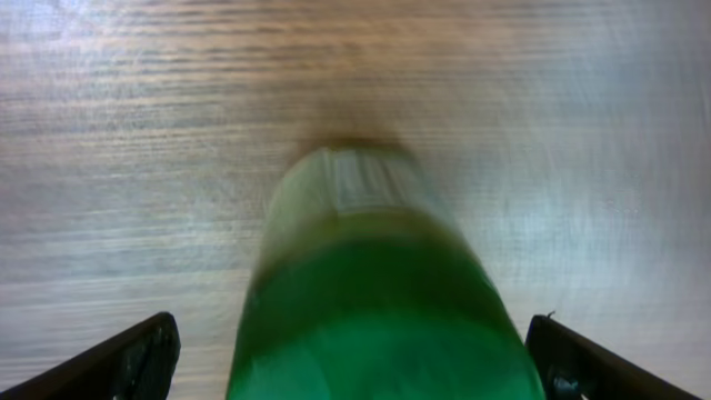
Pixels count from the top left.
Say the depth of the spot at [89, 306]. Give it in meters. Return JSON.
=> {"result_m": 0.162}
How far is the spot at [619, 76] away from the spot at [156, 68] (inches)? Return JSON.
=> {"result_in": 6.3}
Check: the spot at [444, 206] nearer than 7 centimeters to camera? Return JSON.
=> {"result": false}
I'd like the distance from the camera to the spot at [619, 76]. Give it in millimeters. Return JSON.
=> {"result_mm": 127}
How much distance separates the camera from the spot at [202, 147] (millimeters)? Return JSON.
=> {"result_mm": 130}
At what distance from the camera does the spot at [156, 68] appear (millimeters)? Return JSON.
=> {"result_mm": 116}
